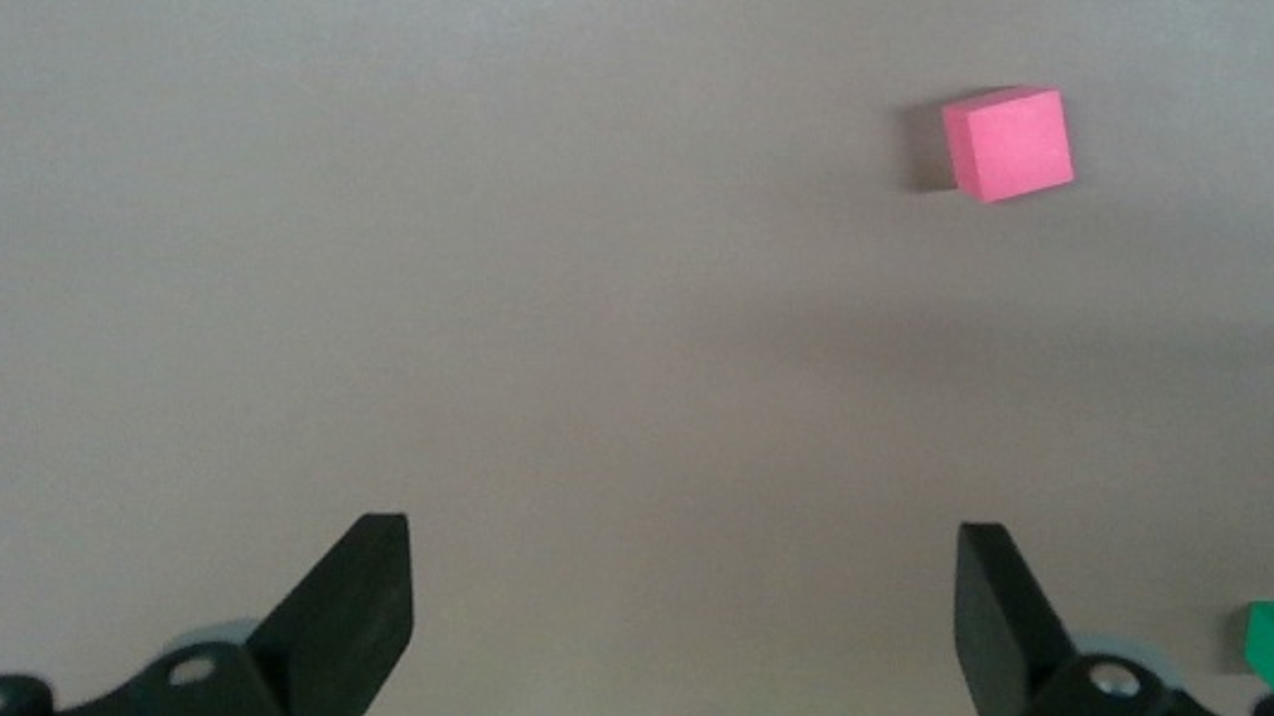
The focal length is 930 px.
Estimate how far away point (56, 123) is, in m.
0.61
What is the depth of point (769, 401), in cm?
66.6
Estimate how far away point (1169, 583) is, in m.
0.71
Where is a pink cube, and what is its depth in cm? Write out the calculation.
Position in the image: (1009, 147)
Opposite edges: (952, 154), (1065, 133)
Apparent span = √((1065 − 952)² + (154 − 133)²) = 115 px
Physical span ≈ 7.1 cm
Depth = focal length × physical span / apparent span = 930 × 7.1 / 115 = 57.4 cm
